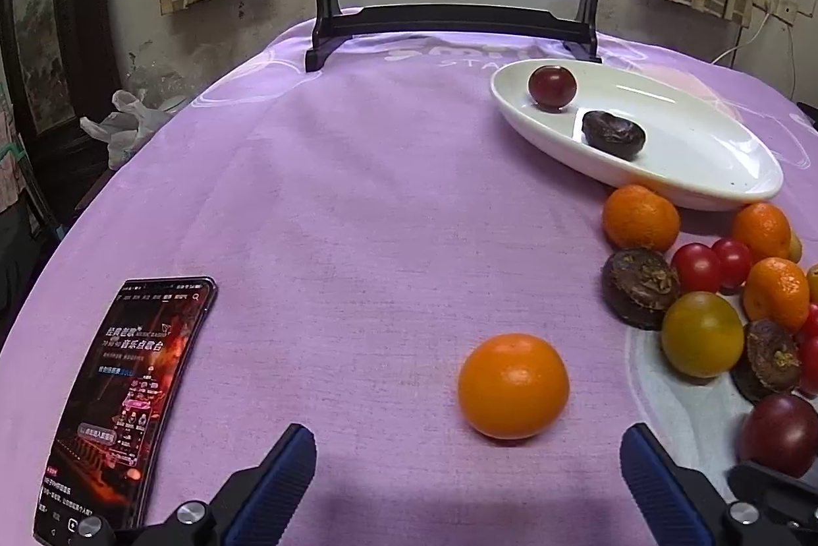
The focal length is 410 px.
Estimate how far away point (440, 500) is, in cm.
13.1
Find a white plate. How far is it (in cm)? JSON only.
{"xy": [701, 158], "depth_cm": 28.7}
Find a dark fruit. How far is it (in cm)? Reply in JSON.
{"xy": [782, 432], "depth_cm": 11.8}
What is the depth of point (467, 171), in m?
0.25
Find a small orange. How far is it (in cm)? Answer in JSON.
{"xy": [514, 378], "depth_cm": 12.7}
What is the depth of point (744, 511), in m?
0.07
